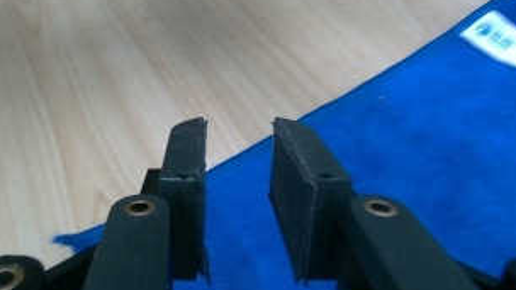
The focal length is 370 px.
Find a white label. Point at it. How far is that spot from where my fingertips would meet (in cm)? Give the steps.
Where the fingertips would meet: pixel (237, 146), depth: about 11.2 cm
White label: pixel (503, 39), depth: about 20.8 cm
Ahead = object depth - fingertip depth = 20.8 - 11.2 = 9.6 cm
Right of the fingertips: about 15.9 cm
Down from the fingertips: about -5.5 cm
Distance = sqrt(ahead^2 + right^2 + down^2) = sqrt(9.6^2 + 15.9^2 + (-5.5)^2) = 19.4 cm
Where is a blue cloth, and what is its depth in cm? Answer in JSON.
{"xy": [443, 133], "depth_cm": 18.3}
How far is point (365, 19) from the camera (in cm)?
24.0
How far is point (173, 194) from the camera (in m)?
0.074
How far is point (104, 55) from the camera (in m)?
0.236
